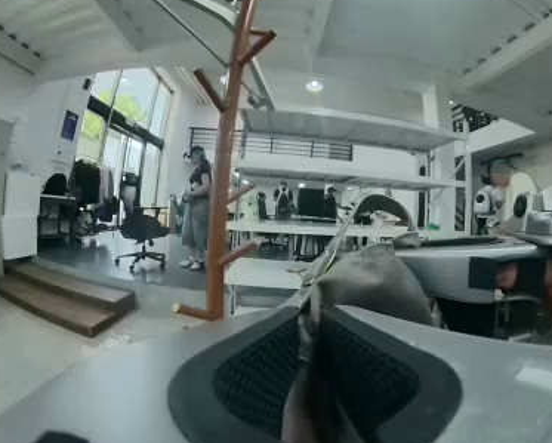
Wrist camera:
Verify: point (307, 42) has smaller depth from the camera than point (139, 110). (Y/N) -> Y.
Verify: point (506, 261) has smaller depth from the camera than point (361, 77). (Y/N) -> Y.
Verify: point (255, 131) has smaller depth from the camera than point (225, 105). (Y/N) -> N.
What is the distance between the camera and point (428, 9)? I need it in feet. Digits only. -> 3.7
